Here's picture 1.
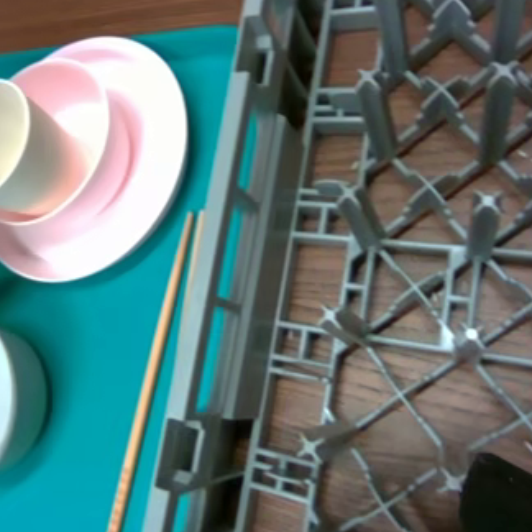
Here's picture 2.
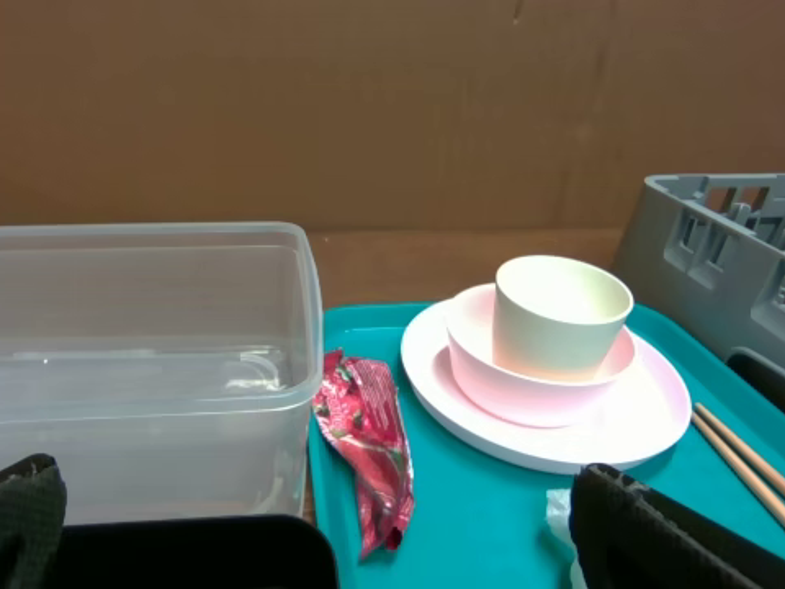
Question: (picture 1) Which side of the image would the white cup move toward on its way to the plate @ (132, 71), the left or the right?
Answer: Right

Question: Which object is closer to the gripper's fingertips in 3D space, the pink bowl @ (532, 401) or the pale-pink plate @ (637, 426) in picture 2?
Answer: The pink bowl

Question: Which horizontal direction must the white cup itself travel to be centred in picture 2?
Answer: Left

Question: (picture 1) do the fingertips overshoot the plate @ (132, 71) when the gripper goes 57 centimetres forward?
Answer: Yes

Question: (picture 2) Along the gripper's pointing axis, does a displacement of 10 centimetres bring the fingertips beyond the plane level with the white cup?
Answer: No

